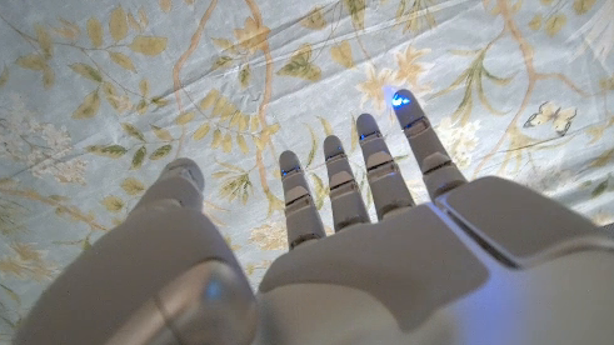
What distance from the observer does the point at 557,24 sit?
1.137 ft

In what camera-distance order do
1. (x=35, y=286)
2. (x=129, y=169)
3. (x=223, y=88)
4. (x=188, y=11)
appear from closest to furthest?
1. (x=188, y=11)
2. (x=223, y=88)
3. (x=129, y=169)
4. (x=35, y=286)

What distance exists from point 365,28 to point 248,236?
0.373 metres

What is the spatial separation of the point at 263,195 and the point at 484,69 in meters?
0.379

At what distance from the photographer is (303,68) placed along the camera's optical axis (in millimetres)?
366

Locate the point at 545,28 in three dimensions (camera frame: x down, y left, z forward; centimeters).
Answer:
(-18.0, -32.3, 34.9)

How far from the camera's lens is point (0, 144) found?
408 mm

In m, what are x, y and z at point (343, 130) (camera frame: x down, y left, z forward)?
(-0.059, -0.056, 0.415)

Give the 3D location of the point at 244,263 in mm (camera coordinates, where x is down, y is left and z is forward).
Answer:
(160, 119, 553)

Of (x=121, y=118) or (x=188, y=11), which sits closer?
(x=188, y=11)

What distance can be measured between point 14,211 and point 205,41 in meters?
0.404

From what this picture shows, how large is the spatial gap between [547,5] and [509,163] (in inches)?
8.89

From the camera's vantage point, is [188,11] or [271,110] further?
[271,110]

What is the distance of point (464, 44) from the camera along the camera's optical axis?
0.356 metres

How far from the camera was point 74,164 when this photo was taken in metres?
0.427

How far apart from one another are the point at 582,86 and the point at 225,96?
529 mm

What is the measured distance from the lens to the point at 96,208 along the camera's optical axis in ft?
1.542

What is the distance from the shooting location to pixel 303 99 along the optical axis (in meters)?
0.388

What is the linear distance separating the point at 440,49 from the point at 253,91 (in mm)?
259

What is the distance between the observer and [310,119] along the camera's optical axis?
0.403 m

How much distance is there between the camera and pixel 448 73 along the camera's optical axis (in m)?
0.375

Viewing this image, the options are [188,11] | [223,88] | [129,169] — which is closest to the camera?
[188,11]

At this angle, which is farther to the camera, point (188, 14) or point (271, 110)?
point (271, 110)
